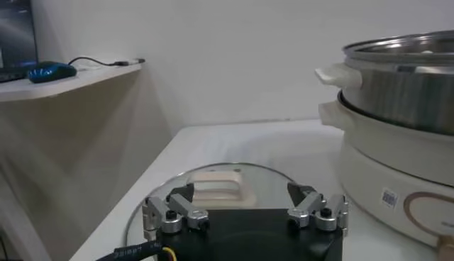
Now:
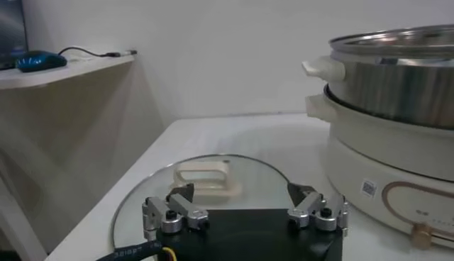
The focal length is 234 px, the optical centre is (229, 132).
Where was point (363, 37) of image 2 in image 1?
[377, 43]
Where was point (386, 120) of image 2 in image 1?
[407, 129]
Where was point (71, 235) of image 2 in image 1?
[83, 247]
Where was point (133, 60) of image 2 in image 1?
[141, 69]
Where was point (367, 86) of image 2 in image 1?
[386, 94]
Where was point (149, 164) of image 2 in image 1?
[159, 173]
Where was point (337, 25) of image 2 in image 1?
[345, 31]
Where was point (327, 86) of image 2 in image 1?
[341, 93]
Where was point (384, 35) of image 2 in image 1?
[398, 41]
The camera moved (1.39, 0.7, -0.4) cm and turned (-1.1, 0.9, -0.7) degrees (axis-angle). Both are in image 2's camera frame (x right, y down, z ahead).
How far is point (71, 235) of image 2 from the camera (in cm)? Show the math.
In image 1: (83, 247)
Lens distortion: small
Without the rotation = (83, 247) rotated by (1.1, -0.9, 0.7) degrees = (78, 241)
Parallax in x = 78 - 71 = 7 px, too small to triangulate
Estimated depth ≈ 34.0 cm
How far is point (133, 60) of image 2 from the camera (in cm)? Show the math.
In image 1: (141, 69)
Lens distortion: small
Without the rotation = (141, 69) rotated by (1.1, -0.9, 0.7) degrees = (137, 63)
Parallax in x = 137 - 133 = 4 px, too small to triangulate
Estimated depth ≈ 69.6 cm
